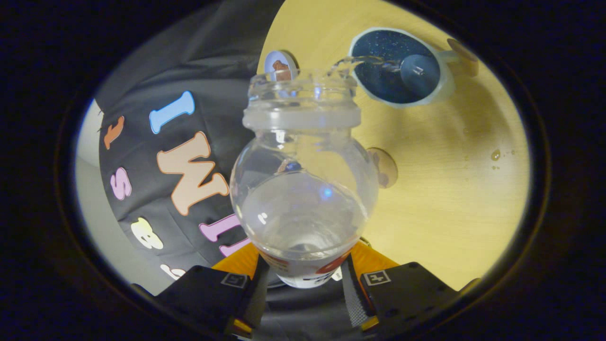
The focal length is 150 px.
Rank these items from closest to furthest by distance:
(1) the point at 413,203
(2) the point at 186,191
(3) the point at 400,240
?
1. (1) the point at 413,203
2. (3) the point at 400,240
3. (2) the point at 186,191

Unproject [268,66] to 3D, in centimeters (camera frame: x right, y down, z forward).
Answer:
(-11.5, -38.5, 34.3)

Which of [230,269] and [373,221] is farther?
[373,221]

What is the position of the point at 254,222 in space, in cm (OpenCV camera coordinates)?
(-2.4, 2.4, 6.5)

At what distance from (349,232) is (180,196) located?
756mm

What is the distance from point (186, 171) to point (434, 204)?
81.5 cm

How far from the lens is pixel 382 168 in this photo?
24.4 cm

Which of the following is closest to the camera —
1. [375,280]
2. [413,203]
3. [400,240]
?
[375,280]

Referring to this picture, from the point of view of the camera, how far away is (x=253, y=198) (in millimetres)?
64

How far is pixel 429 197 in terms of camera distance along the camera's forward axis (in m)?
0.174

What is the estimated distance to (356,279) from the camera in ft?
0.223

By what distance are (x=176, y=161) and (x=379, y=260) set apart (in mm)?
786

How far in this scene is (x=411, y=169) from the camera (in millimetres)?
191

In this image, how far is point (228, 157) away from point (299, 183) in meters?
0.651

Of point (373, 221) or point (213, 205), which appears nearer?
point (373, 221)

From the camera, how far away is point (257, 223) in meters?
0.065

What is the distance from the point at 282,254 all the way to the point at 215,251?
795mm

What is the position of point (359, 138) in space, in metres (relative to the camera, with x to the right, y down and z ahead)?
(0.096, -0.080, 0.266)

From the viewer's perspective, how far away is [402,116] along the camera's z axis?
16.7 centimetres

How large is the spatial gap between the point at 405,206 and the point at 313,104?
0.254 meters

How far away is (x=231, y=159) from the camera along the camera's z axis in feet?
2.020

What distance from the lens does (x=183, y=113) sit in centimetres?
50.6

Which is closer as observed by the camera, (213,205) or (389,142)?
(389,142)
